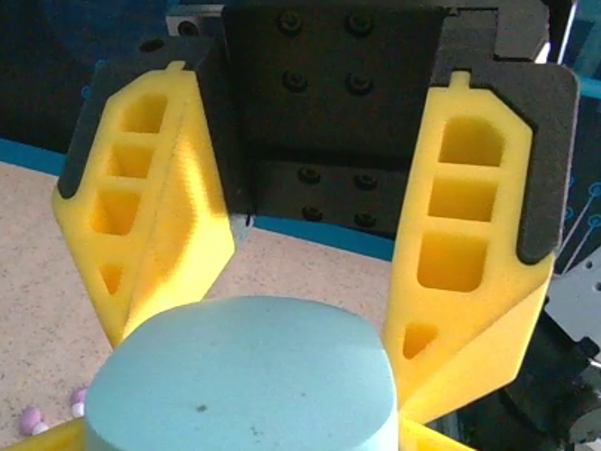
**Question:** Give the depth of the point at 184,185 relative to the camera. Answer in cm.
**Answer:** 12 cm

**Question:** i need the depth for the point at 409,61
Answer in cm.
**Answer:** 14 cm

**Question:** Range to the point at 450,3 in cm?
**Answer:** 13 cm

